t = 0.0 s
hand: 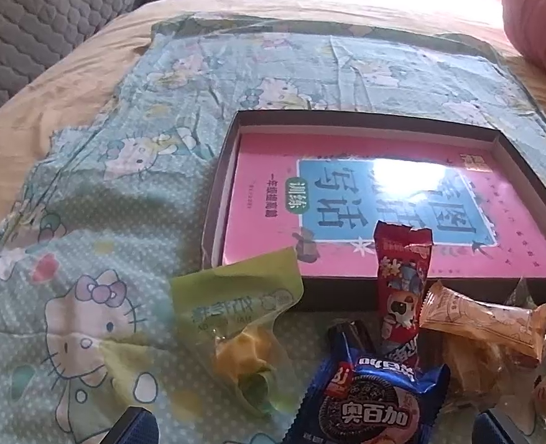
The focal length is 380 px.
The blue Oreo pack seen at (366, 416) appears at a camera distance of seven inches.
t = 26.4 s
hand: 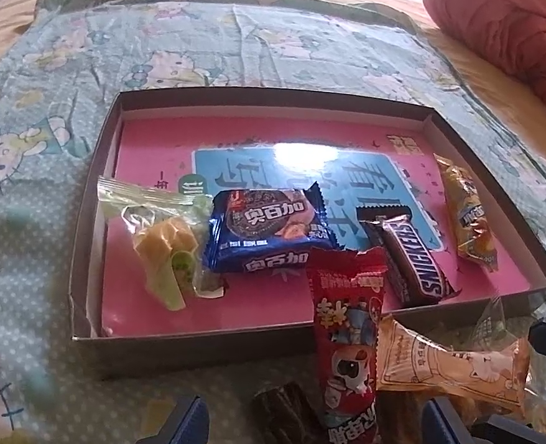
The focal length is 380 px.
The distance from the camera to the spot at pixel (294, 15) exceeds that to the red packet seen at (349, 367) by eighteen inches.
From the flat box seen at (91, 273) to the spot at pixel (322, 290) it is five inches.
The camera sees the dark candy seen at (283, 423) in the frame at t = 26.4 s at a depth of six inches.
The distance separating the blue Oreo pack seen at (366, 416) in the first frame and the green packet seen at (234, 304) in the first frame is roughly four inches.
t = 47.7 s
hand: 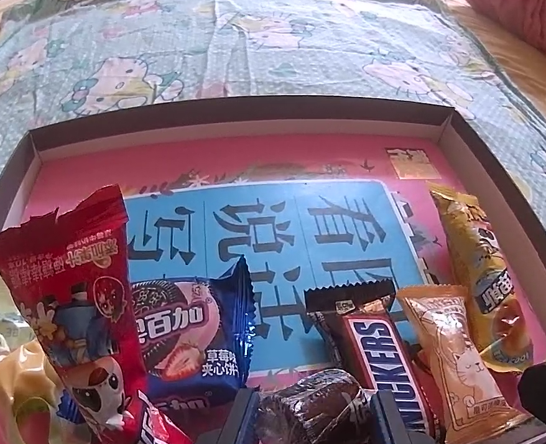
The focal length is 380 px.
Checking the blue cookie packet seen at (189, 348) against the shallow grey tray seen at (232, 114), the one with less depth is the blue cookie packet.
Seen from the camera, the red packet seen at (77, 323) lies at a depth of three inches.
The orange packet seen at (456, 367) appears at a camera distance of five inches.
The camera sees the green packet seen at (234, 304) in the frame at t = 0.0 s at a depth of nine inches.
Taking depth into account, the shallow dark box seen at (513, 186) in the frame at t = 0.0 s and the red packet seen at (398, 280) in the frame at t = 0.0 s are ten inches apart.
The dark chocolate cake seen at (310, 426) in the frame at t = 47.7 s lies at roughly four inches from the camera.
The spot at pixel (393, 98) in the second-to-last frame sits seventeen inches from the camera.
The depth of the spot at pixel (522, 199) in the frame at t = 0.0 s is thirteen inches.
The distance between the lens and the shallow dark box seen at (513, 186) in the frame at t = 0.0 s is fourteen inches.
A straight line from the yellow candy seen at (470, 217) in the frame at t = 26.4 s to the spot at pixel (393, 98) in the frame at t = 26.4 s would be nine inches long.
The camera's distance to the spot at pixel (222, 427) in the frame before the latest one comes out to six inches.
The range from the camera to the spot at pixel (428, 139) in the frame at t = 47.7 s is eleven inches.
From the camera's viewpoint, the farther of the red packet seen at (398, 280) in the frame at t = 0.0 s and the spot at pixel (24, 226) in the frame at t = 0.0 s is the spot at pixel (24, 226) in the frame at t = 0.0 s.
